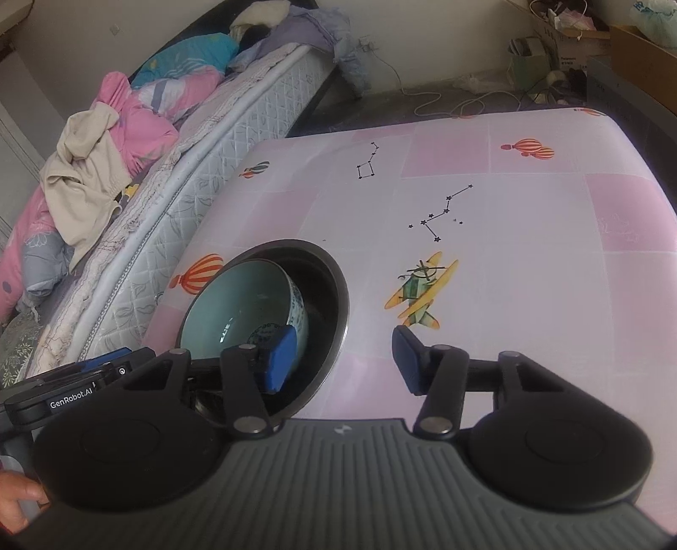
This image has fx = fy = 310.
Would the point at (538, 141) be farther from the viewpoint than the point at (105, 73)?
no

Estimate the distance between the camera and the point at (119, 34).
around 144.7 cm

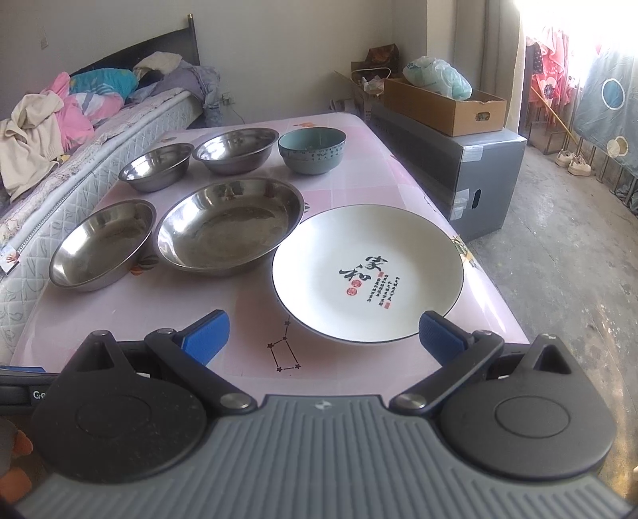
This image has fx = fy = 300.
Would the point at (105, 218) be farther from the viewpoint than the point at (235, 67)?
no

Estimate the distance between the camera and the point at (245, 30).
around 158.4 cm

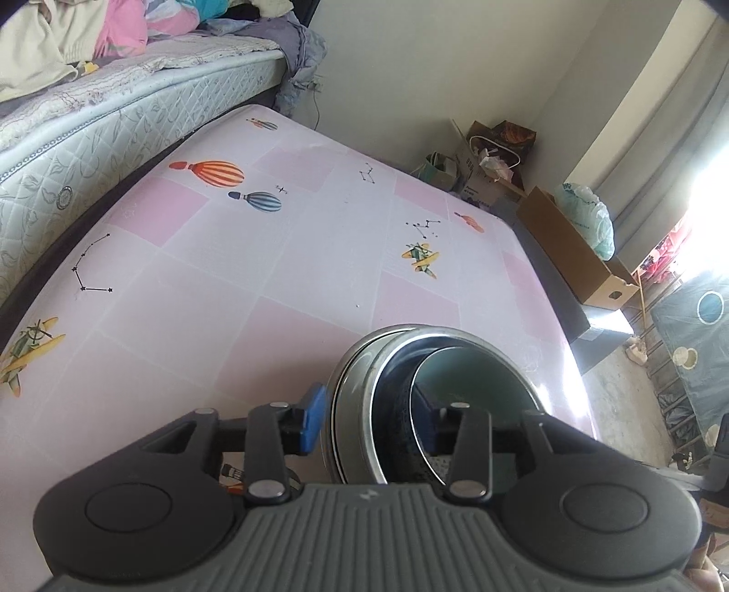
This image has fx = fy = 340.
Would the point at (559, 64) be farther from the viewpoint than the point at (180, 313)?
yes

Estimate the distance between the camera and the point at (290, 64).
around 115.6 cm

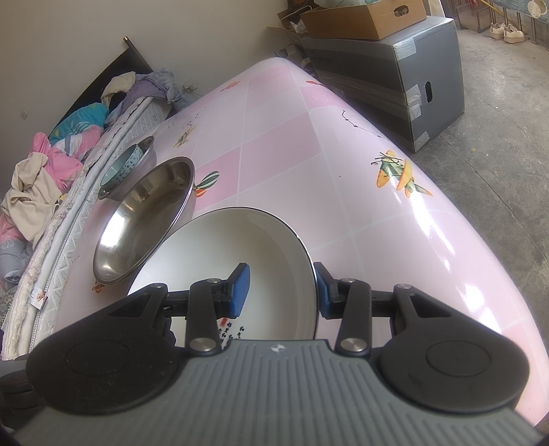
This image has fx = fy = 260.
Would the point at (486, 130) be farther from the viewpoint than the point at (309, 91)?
yes

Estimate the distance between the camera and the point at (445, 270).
around 13.3 cm

